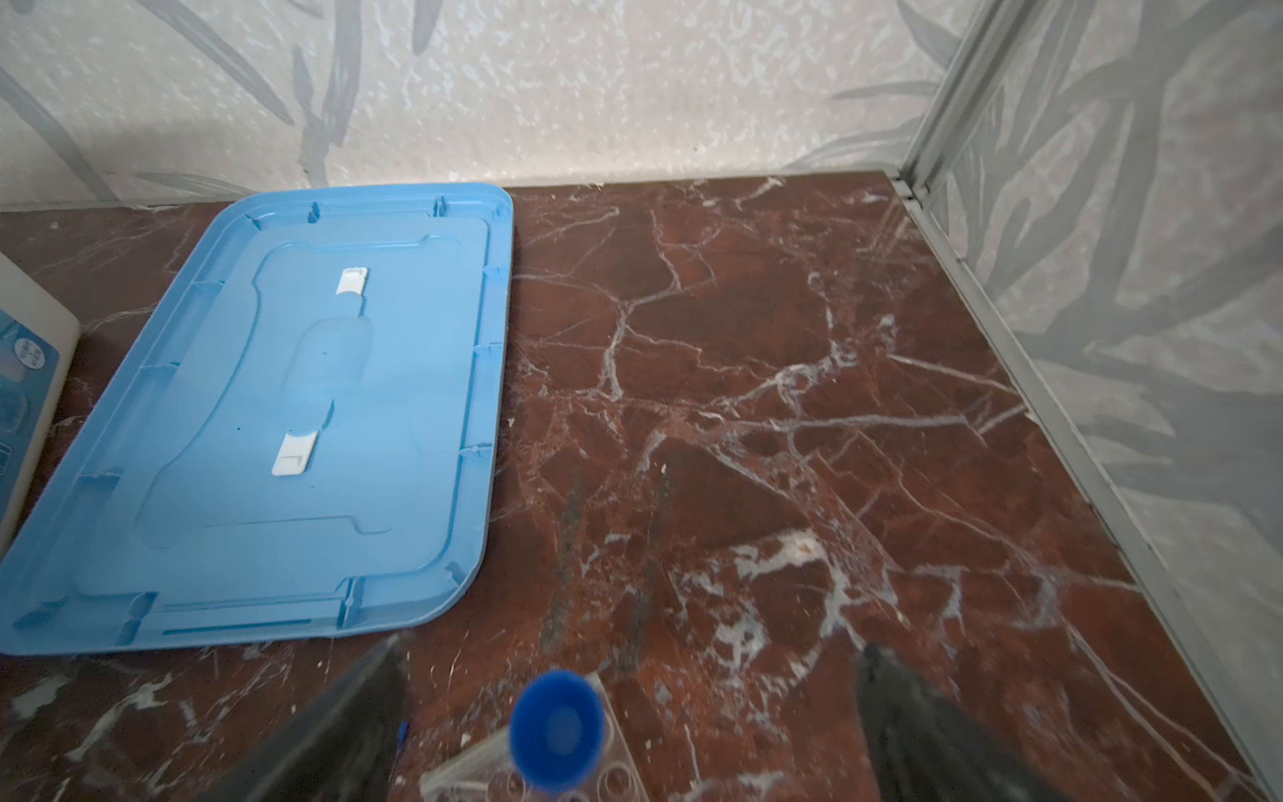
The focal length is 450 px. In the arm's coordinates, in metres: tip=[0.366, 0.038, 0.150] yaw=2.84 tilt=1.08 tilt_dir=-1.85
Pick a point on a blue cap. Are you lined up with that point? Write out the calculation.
Blue cap: at (558, 716)
Going straight down, the gripper lands at: (628, 706)
Gap right in the picture ≈ -0.010 m
Gap up in the picture ≈ -0.009 m
Picture right, in the arm's axes = (cos(yaw), sin(yaw)) = (cos(2.84), sin(2.84)) = (-0.955, 0.297)
Picture up, in the arm's axes = (-sin(yaw), cos(yaw)) = (-0.297, -0.955)
Move = gap right * picture right + gap up * picture up = -0.010 * (-0.955, 0.297) + (-0.009) * (-0.297, -0.955) = (0.012, 0.006) m
New position = tip + move = (0.366, 0.038) + (0.012, 0.006) = (0.378, 0.044) m
Distance to move = sqrt(0.012^2 + 0.006^2) = 0.013 m
Lined up (within 0.02 m)? 0.013 < 0.02, so yes
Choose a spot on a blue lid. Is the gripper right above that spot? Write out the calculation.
Blue lid: at (264, 499)
Going straight down, the gripper lands at: (628, 706)
Gap right in the picture ≈ -0.209 m
Gap up in the picture ≈ 0.096 m
Picture right, in the arm's axes = (cos(yaw), sin(yaw)) = (cos(2.84), sin(2.84)) = (-0.955, 0.297)
Picture up, in the arm's axes = (-sin(yaw), cos(yaw)) = (-0.297, -0.955)
Move = gap right * picture right + gap up * picture up = -0.209 * (-0.955, 0.297) + 0.096 * (-0.297, -0.955) = (0.171, -0.154) m
New position = tip + move = (0.366, 0.038) + (0.171, -0.154) = (0.537, -0.116) m
Distance to move = sqrt(0.171^2 + (-0.154)^2) = 0.230 m
Lined up (within 0.02 m)? 0.230 >= 0.02, so no
